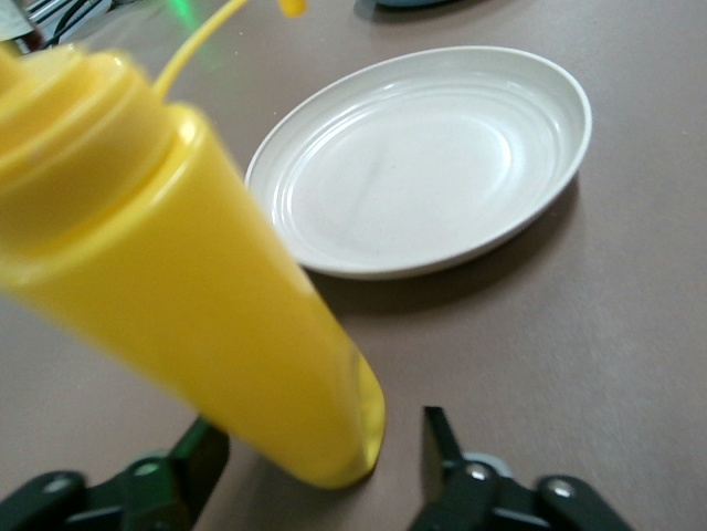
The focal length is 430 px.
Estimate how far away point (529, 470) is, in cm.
14.7
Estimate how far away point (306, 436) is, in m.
0.12
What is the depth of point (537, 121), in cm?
24.2
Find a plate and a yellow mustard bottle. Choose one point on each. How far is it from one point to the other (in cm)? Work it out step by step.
Plate: pixel (423, 159), depth ≈ 26.1 cm
Yellow mustard bottle: pixel (138, 242), depth ≈ 6.6 cm
Offset across the image ≈ 9.7 cm
Depth offset = 26.1 - 6.6 = 19.5 cm
Straight-line distance = sqrt(offset across the image^2 + depth offset^2) = sqrt(9.7^2 + 19.5^2) = 21.8 cm
